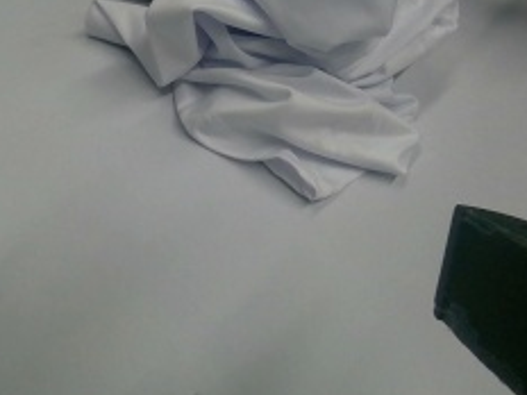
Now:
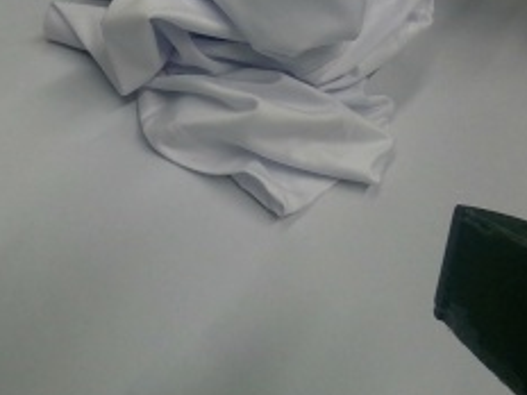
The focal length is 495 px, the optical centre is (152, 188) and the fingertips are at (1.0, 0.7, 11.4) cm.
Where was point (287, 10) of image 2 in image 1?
[322, 6]
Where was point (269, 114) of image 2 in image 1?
[301, 104]
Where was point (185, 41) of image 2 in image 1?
[222, 36]
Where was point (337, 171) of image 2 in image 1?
[366, 162]
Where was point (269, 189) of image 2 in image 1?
[301, 174]
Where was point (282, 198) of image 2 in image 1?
[314, 183]
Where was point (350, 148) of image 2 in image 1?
[379, 141]
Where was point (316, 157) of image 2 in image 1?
[346, 148]
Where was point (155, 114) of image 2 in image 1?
[191, 105]
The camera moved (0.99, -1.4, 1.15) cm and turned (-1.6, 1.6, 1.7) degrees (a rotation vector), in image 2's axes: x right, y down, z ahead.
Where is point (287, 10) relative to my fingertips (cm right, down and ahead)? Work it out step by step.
In image 1: (322, 6)
Lens distortion: small
Corrected for the turn = (322, 6) rotated by (1.6, -1.6, -1.7) degrees = (303, -13)
Shift in y = -13 - 10 = -23 px
Pixels from centre = -13 - 188 = -201 px
Depth = (focal length * move down - pixels from centre * move ahead) / shift = (495 * (-1.4) - (-201) * 1.15) / (-23) = (-693 - (-231.15)) / (-23) = -461.85 / (-23) = 20.1 cm
Right of the camera = (x - centre x) * depth / focal length = (287 - 152) * 20.1 / 495 = 5.5 cm
Down from the camera = (y - centre y) * depth / focal length = (10 - 188) * 20.1 / 495 = -7.2 cm
From the fingertips = (right, down, depth) - fingertips = (5.5, -7.2, 20.1) - (1.0, 0.7, 11.4) = (4.5, -7.9, 8.7) cm
Between the fingers? no
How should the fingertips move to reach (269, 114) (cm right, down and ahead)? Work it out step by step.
In image 1: (301, 104)
Lens distortion: small
Corrected for the turn = (301, 104) rotated by (1.6, -1.6, -1.7) degrees = (284, 86)
Shift in y = 86 - 114 = -28 px
Pixels from centre = 86 - 188 = -102 px
Depth = (focal length * move down - pixels from centre * move ahead) / shift = (495 * (-1.4) - (-102) * 1.15) / (-28) = (-693 - (-117.3)) / (-28) = -575.7 / (-28) = 20.6 cm
Right of the camera = (x - centre x) * depth / focal length = (269 - 152) * 20.6 / 495 = 4.9 cm
Down from the camera = (y - centre y) * depth / focal length = (114 - 188) * 20.6 / 495 = -3.1 cm
From the fingertips = (right, down, depth) - fingertips = (4.9, -3.1, 20.6) - (1.0, 0.7, 11.4) = (3.9, -3.8, 9.2) cm
Between the fingers? no
